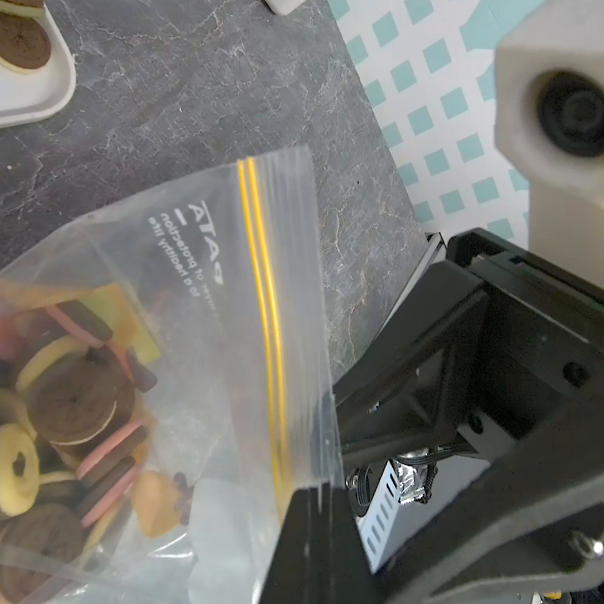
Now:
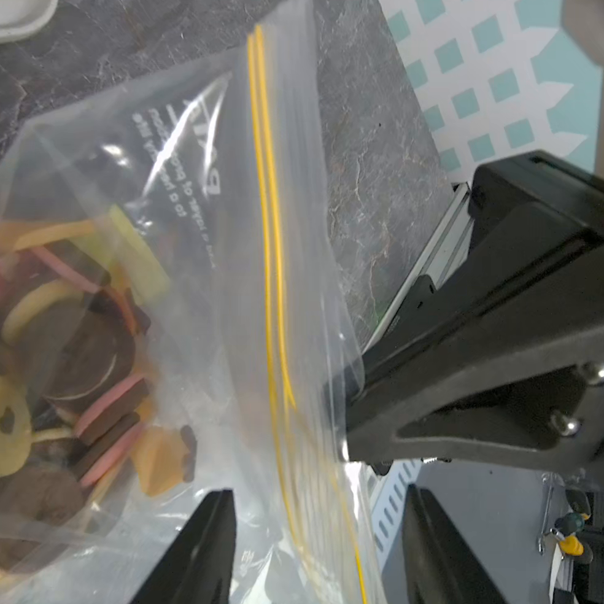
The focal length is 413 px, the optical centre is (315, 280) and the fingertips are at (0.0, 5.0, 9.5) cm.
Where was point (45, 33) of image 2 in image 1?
[61, 113]
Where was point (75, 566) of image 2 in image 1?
out of view
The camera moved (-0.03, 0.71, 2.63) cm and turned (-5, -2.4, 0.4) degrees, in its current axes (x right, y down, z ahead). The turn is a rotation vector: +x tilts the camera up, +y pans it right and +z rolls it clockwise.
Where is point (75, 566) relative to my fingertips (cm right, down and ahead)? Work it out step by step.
In image 1: out of view, so can't triangulate
Depth by eye ≈ 18.4 cm
Right of the camera ≈ -10.8 cm
Down from the camera ≈ 12.0 cm
From the fingertips = (right, down, depth) - fingertips = (-10.8, 12.0, 18.4) - (0.0, 5.0, 9.5) = (-10.8, 7.0, 8.9) cm
Between the fingers? no
